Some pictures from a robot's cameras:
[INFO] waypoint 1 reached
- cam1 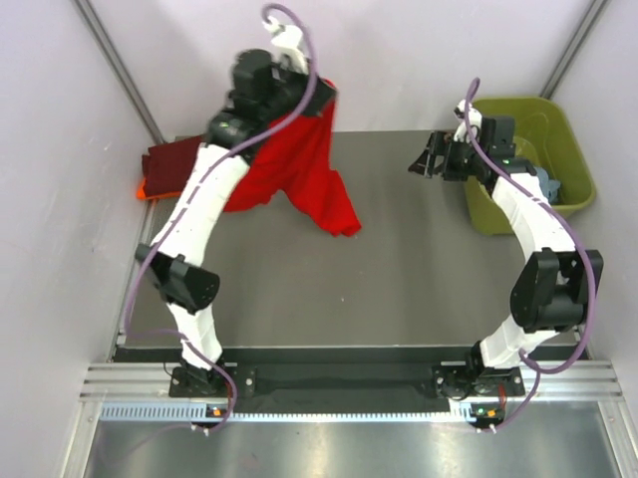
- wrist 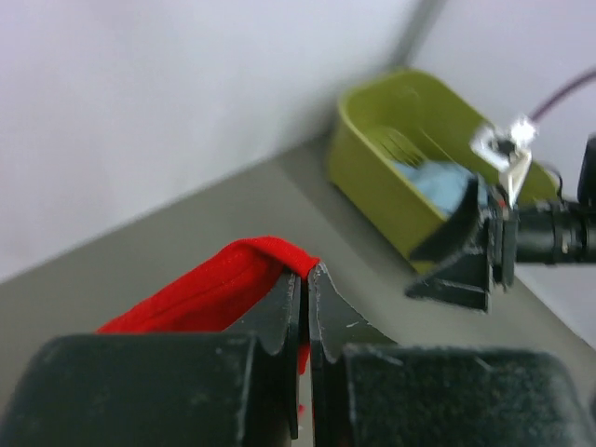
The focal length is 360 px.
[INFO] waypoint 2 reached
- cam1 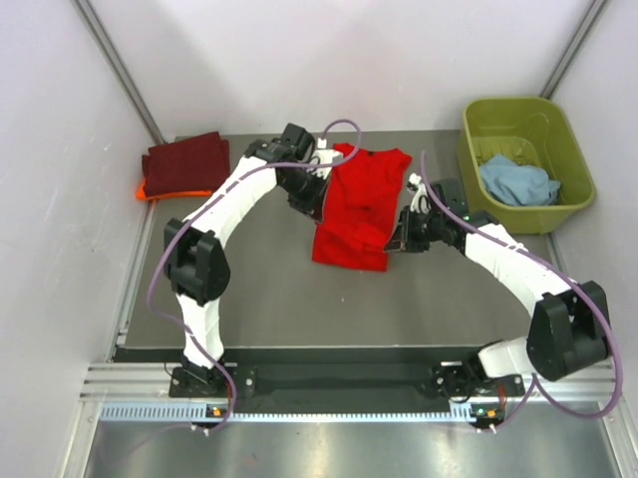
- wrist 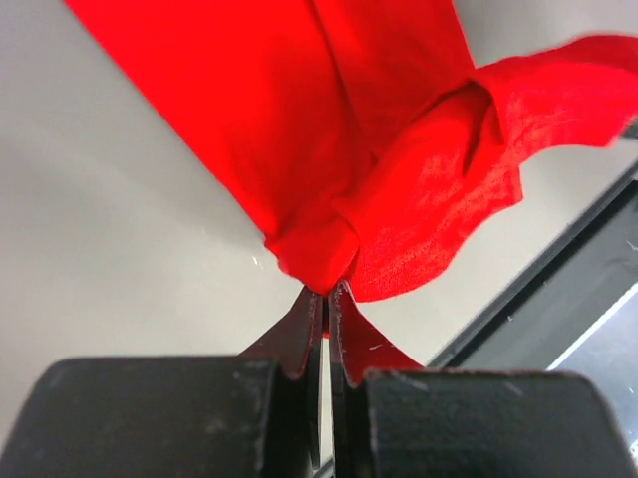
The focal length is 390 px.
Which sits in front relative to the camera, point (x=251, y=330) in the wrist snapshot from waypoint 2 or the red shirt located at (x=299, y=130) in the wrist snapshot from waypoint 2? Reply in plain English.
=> Of point (x=251, y=330) in the wrist snapshot from waypoint 2 and the red shirt located at (x=299, y=130) in the wrist snapshot from waypoint 2, the one in front from the camera's view is the red shirt located at (x=299, y=130) in the wrist snapshot from waypoint 2.
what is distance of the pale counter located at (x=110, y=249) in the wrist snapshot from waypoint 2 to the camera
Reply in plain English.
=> The image puts the pale counter located at (x=110, y=249) in the wrist snapshot from waypoint 2 at a depth of 256 millimetres.
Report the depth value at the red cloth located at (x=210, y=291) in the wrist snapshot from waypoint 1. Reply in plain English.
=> Along the camera's viewing axis, the red cloth located at (x=210, y=291) in the wrist snapshot from waypoint 1 is 150 millimetres out.
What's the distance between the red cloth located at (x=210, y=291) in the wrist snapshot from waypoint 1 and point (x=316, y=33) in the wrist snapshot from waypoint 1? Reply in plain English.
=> The red cloth located at (x=210, y=291) in the wrist snapshot from waypoint 1 and point (x=316, y=33) in the wrist snapshot from waypoint 1 sit about 506 millimetres from each other.
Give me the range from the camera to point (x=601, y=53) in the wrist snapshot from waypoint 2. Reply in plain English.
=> Point (x=601, y=53) in the wrist snapshot from waypoint 2 has a depth from the camera of 167 millimetres.
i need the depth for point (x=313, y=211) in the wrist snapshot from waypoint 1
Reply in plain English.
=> Point (x=313, y=211) in the wrist snapshot from waypoint 1 is at a depth of 678 millimetres.
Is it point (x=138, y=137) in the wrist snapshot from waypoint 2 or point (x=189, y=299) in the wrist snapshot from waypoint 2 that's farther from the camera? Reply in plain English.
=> Given point (x=138, y=137) in the wrist snapshot from waypoint 2 and point (x=189, y=299) in the wrist snapshot from waypoint 2, the farther one from the lens is point (x=189, y=299) in the wrist snapshot from waypoint 2.
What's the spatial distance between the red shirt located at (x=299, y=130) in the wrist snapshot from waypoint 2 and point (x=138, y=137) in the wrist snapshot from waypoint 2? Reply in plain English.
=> The straight-line distance between the red shirt located at (x=299, y=130) in the wrist snapshot from waypoint 2 and point (x=138, y=137) in the wrist snapshot from waypoint 2 is 101 millimetres.
